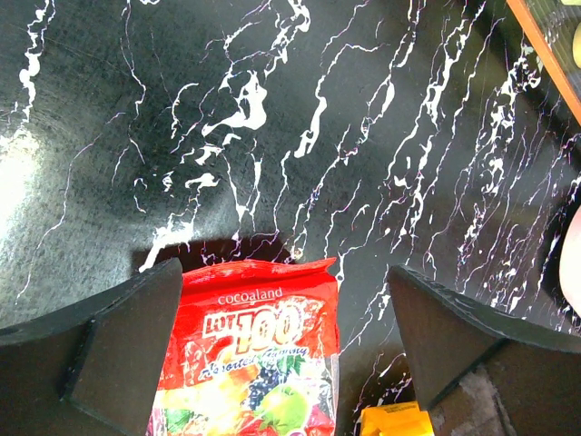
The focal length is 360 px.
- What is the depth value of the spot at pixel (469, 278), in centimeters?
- 41.6cm.
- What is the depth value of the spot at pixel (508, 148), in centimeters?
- 40.6cm.
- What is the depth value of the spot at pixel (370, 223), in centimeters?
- 32.6cm.
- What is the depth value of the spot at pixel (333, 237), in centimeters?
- 30.9cm.
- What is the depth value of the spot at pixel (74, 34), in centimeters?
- 19.7cm.
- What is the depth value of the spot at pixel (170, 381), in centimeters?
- 20.7cm.
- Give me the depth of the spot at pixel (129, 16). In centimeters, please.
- 20.8cm.
